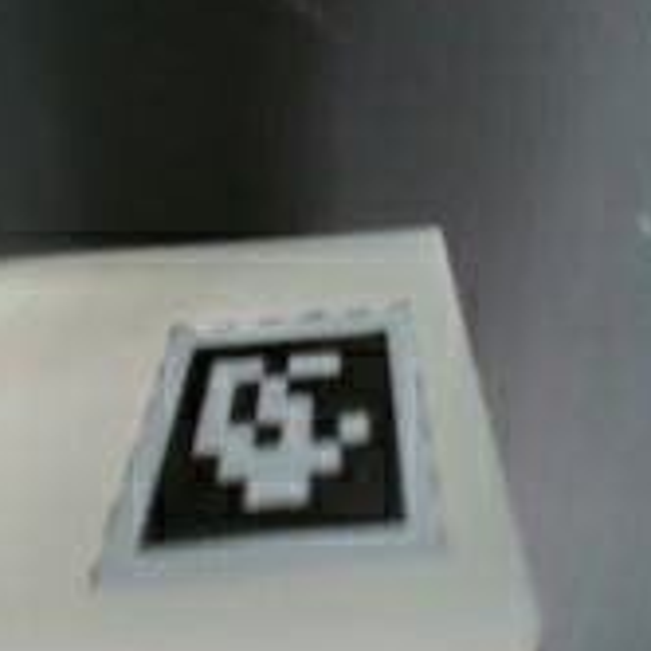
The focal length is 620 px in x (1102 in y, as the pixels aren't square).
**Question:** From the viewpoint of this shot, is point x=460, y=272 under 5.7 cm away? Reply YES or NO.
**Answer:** NO

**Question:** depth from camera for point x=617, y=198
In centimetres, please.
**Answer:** About 12 cm from the camera.

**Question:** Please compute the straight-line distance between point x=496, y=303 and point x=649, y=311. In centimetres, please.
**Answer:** I get 3 cm.

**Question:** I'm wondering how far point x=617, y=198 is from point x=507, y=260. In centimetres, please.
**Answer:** Straight line: 2 cm.

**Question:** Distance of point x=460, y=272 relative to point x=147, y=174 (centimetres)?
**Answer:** Roughly 6 cm.

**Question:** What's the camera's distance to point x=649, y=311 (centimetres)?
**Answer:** Its depth is about 12 cm.

